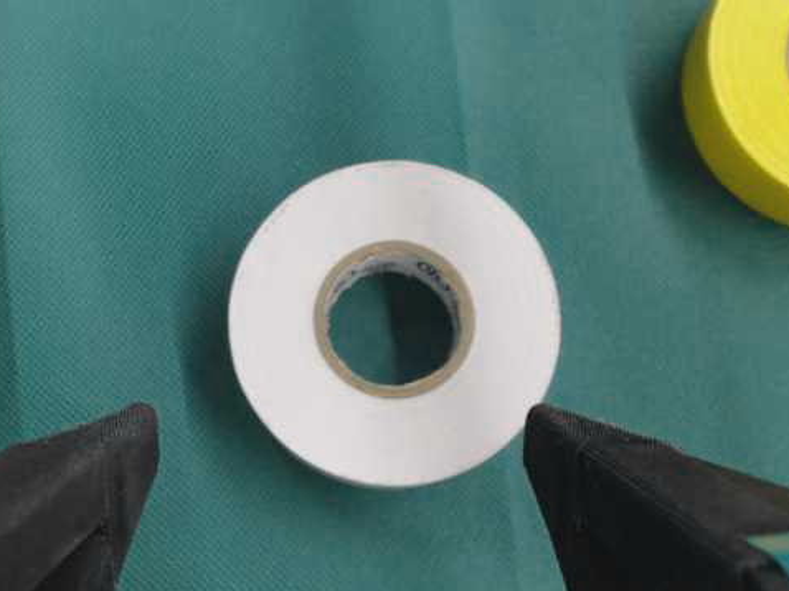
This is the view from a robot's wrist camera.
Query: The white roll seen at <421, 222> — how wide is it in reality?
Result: I'd put it at 0.075 metres.
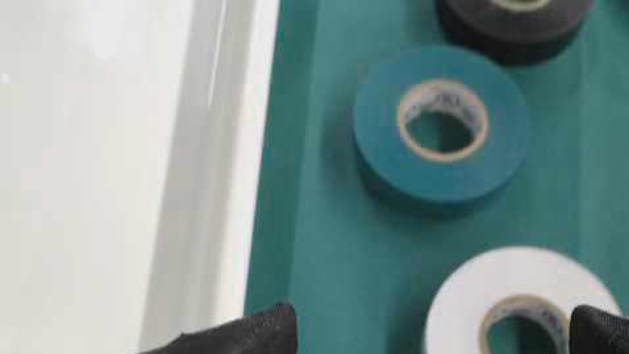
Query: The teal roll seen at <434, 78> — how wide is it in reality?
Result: I'd put it at 0.071 metres.
